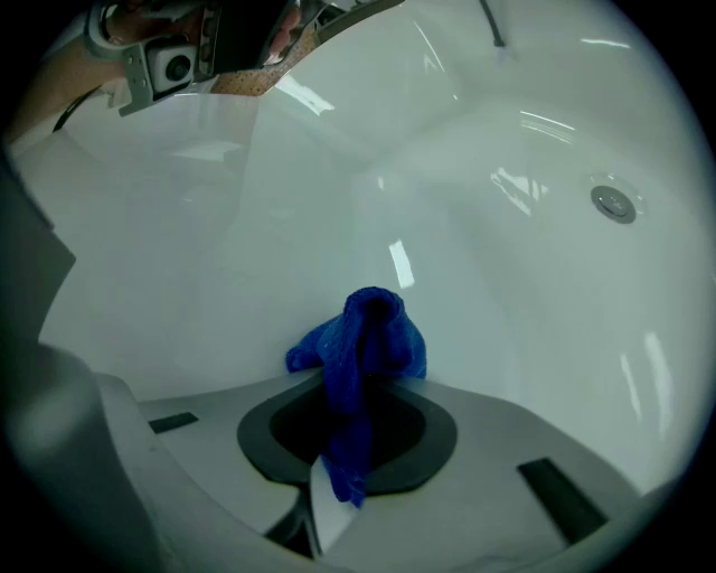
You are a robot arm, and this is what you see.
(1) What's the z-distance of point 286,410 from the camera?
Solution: Maybe 6.1 cm.
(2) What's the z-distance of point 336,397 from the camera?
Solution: Maybe 8.5 cm.
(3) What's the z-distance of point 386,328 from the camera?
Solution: Maybe 9.8 cm.
